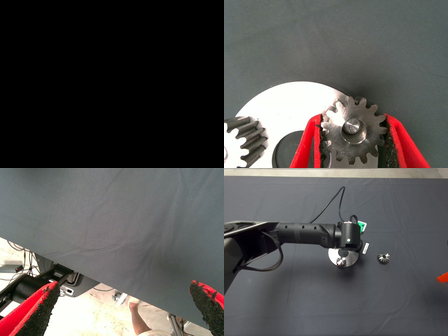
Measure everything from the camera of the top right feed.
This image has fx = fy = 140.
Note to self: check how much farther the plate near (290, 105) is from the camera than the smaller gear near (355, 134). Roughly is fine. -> 4 cm
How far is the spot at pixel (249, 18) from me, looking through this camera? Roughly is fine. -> 13 cm
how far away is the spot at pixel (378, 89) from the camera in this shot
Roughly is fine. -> 14 cm
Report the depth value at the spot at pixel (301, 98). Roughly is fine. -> 12 cm
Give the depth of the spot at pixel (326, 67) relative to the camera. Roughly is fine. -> 13 cm
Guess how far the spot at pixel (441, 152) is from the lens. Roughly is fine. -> 14 cm
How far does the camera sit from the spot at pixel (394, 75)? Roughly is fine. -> 14 cm
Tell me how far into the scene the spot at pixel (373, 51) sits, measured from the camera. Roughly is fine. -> 14 cm
